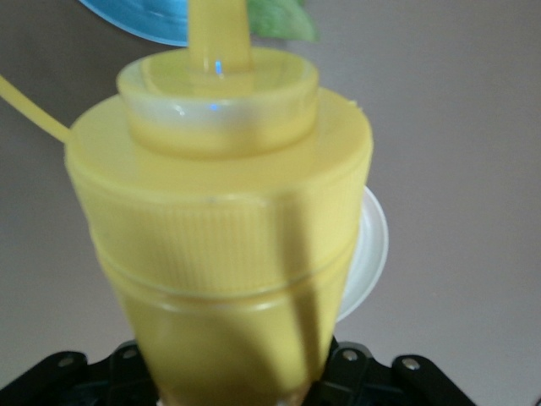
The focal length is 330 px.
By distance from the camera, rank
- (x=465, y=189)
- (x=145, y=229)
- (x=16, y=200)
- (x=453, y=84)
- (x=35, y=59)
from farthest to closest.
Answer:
(x=465, y=189) > (x=453, y=84) > (x=16, y=200) > (x=35, y=59) > (x=145, y=229)

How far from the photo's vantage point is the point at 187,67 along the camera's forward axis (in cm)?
18.5

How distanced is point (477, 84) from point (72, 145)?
0.340 metres

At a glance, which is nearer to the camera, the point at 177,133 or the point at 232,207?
the point at 232,207

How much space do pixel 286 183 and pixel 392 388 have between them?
7.3 cm

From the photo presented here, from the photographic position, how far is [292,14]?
25.1 cm

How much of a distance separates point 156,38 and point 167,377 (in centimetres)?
22.1

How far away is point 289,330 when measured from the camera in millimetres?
98

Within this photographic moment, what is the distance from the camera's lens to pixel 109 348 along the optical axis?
0.352m

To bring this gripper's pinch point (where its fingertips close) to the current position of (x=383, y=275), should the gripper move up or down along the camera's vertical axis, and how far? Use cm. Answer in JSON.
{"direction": "down", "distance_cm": 2.3}

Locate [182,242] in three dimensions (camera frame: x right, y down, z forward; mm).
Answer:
(-19, 8, 68)

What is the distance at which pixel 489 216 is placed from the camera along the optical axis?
1.230 feet

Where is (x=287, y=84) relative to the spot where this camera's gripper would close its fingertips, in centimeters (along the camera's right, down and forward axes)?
(2.2, -14.8, 7.6)

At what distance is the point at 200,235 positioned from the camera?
0.230ft

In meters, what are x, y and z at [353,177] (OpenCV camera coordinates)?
(0.077, -0.026, 0.309)

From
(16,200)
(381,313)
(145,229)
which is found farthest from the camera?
(381,313)

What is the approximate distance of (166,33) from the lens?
0.231 metres

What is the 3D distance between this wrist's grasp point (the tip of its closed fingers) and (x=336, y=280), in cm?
17.3

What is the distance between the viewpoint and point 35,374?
10.1 centimetres

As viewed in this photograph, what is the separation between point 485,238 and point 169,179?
0.417 metres

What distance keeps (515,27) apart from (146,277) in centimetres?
37.5

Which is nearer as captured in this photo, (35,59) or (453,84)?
(35,59)

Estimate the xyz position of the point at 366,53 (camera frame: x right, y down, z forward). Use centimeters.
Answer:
(8.0, -12.9, 27.8)

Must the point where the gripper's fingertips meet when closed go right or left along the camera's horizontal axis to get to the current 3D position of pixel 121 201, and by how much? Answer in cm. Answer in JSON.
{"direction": "left", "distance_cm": 2.2}

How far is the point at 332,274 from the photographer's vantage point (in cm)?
30.8

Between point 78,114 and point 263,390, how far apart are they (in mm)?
257

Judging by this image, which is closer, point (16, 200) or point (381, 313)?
point (16, 200)
